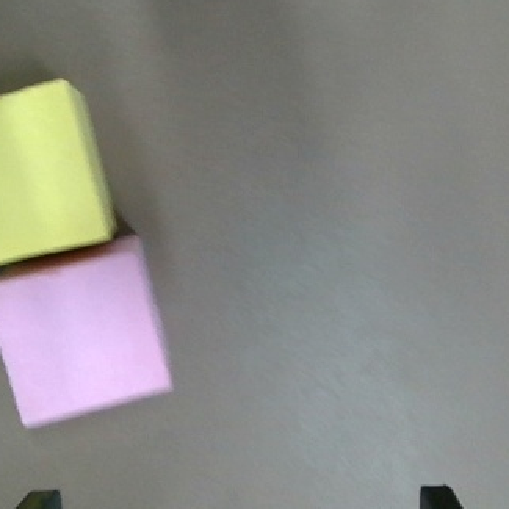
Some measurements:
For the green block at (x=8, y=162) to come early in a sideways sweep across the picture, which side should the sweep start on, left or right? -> Left.
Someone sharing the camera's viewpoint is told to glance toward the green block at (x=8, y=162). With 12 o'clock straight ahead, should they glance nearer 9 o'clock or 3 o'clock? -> 9 o'clock.
